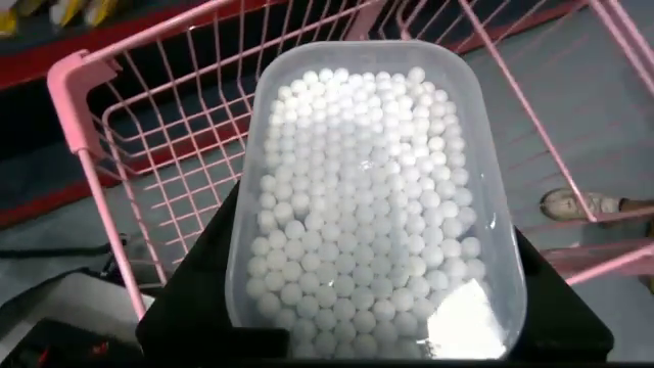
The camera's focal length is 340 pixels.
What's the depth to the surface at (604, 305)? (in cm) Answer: 101.6 centimeters
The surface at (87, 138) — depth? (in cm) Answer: 27.2 centimeters
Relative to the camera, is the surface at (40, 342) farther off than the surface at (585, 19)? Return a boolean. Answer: false
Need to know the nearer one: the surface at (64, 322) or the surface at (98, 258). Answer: the surface at (64, 322)
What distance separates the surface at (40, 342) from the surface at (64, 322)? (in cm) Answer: 5.8 centimeters
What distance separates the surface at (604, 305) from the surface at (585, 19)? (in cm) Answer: 106.3 centimeters
